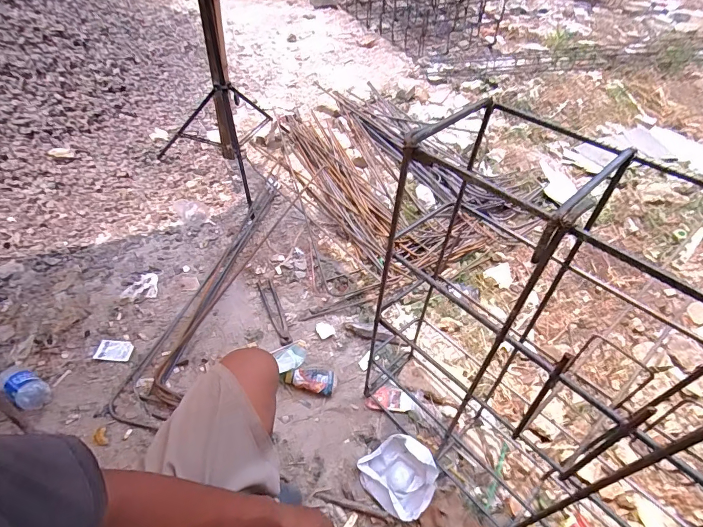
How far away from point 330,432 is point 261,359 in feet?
1.427

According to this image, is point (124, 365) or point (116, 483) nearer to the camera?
point (116, 483)

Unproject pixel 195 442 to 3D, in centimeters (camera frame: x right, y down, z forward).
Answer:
(-20.8, 23.9, 50.9)

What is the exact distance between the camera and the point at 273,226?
4.559ft

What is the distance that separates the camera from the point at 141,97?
1724 mm

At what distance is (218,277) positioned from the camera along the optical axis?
124.1cm

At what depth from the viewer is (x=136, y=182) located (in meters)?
1.476

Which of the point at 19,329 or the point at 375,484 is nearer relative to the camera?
the point at 375,484

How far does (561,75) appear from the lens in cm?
217.1

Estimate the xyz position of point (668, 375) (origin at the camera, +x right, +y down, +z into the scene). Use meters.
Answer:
(0.873, 0.307, 1.051)

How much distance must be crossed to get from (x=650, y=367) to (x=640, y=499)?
370mm

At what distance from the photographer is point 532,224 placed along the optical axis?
145.3 centimetres

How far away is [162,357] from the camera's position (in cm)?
103.0

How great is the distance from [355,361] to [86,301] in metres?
0.802

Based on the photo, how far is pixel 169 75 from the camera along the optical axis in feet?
6.148

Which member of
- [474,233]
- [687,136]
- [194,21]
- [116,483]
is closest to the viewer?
[116,483]

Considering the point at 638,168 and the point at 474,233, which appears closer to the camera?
the point at 474,233

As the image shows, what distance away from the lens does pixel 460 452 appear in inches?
37.00

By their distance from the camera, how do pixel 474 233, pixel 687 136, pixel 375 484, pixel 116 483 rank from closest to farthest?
pixel 116 483 < pixel 375 484 < pixel 474 233 < pixel 687 136

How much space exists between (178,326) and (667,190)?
1.892m

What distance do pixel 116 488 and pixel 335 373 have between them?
715 mm

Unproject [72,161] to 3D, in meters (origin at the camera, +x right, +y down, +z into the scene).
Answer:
(-1.059, -0.386, 1.447)

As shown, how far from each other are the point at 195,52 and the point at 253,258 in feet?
5.056
